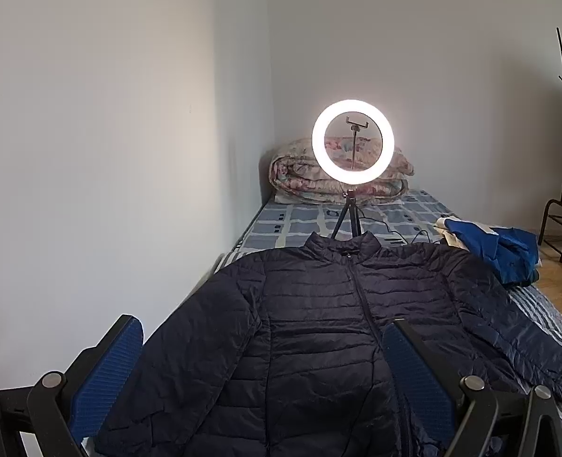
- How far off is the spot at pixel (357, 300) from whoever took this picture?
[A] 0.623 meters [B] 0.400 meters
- [A] 0.623 meters
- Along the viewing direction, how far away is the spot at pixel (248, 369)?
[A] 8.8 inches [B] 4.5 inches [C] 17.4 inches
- [C] 17.4 inches
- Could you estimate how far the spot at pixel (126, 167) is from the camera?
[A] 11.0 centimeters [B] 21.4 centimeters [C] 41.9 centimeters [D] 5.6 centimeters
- [C] 41.9 centimeters
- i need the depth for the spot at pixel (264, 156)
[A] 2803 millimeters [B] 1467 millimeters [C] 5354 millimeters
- [B] 1467 millimeters
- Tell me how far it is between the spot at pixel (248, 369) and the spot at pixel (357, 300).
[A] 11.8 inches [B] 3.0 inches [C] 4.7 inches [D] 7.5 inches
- [A] 11.8 inches
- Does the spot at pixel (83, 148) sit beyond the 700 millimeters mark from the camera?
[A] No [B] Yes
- [A] No
